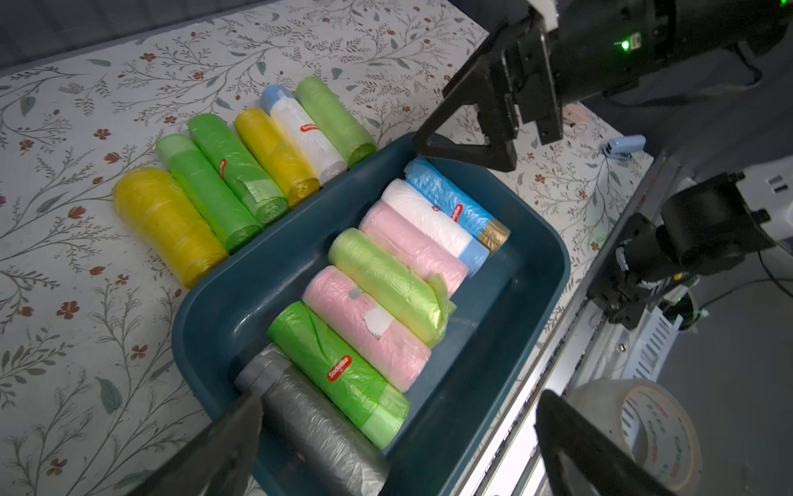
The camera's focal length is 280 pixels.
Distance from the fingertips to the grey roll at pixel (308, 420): 17.3 centimetres.
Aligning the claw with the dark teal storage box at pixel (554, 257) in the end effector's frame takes 18.5 centimetres right and 6.9 centimetres down.
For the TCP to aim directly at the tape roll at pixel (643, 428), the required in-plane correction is 28.4 centimetres right and 22.9 centimetres down.
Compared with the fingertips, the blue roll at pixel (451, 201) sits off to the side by 7.0 centimetres right.
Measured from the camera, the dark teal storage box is 32.4 centimetres away.
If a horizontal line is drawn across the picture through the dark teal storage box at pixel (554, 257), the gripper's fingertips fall below it.
